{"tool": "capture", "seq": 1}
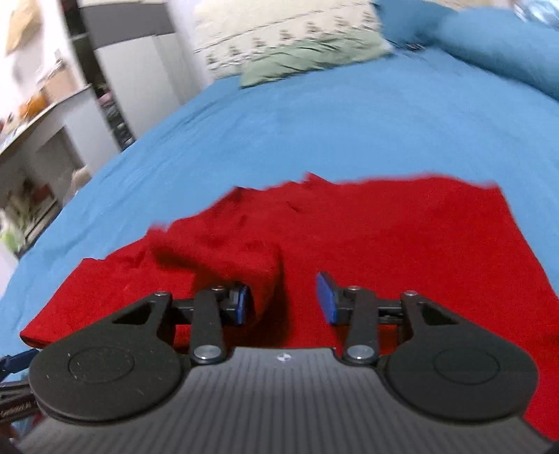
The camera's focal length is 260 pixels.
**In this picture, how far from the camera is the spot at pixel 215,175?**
I'd estimate 34.7 centimeters.

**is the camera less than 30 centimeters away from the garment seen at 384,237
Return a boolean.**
True

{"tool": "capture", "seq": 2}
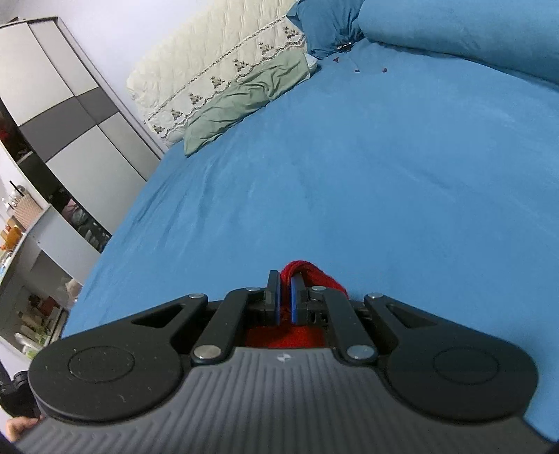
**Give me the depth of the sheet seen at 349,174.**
The sheet seen at 349,174 sits about 32.1 centimeters away.

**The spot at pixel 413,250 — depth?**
I'd estimate 19.6 centimeters.

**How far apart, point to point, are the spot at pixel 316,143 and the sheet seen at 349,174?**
I get 14.2 centimeters.

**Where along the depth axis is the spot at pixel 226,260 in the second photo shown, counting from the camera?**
The camera is 33.6 centimeters from the spot at pixel 226,260 in the second photo shown.

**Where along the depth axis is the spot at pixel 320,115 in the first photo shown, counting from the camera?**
About 45.1 centimeters from the camera.

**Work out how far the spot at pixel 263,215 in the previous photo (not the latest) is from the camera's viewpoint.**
21.4 centimeters, roughly.

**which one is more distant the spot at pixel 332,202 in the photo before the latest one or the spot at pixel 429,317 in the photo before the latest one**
Farther: the spot at pixel 332,202 in the photo before the latest one

